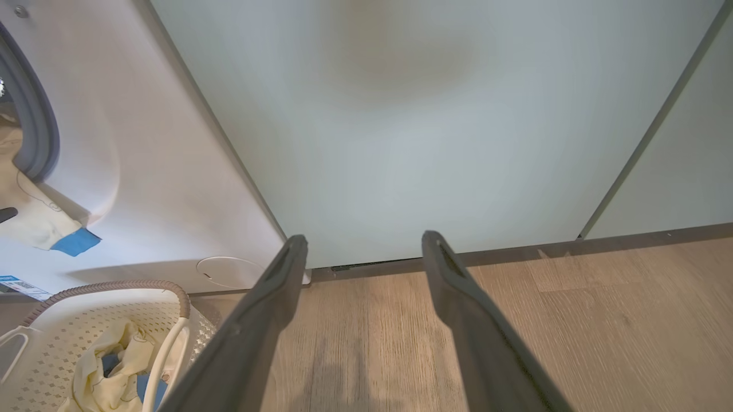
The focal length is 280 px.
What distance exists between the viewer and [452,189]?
1.079 feet

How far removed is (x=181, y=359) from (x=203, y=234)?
0.506 feet

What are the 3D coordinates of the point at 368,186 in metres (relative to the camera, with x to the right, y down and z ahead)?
(0.004, -0.021, 0.321)

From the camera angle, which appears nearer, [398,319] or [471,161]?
[471,161]

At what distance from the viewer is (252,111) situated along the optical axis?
24.6cm

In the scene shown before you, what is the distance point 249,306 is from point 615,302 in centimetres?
57.2

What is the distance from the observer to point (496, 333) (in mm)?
68

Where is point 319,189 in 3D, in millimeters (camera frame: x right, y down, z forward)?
(-52, -18, 320)

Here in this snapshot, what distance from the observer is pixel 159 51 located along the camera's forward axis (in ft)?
0.675

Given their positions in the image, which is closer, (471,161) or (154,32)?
(154,32)

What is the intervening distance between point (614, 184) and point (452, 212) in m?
0.197

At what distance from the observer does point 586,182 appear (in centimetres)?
32.9

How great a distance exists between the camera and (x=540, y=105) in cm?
25.3

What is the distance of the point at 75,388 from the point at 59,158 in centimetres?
32.1

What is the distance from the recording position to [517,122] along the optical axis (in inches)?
10.41

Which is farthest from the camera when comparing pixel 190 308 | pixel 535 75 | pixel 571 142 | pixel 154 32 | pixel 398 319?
pixel 398 319

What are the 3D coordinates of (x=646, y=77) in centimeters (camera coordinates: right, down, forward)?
(24.8, -11.3, 23.4)

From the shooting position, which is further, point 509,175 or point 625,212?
point 625,212

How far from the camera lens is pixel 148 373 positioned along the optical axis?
0.421m

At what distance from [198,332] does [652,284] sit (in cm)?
70.4

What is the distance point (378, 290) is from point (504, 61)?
1.296 feet

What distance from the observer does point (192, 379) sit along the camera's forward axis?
5.6 centimetres

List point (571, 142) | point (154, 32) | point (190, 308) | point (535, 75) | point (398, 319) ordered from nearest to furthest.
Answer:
point (154, 32) < point (535, 75) < point (571, 142) < point (190, 308) < point (398, 319)
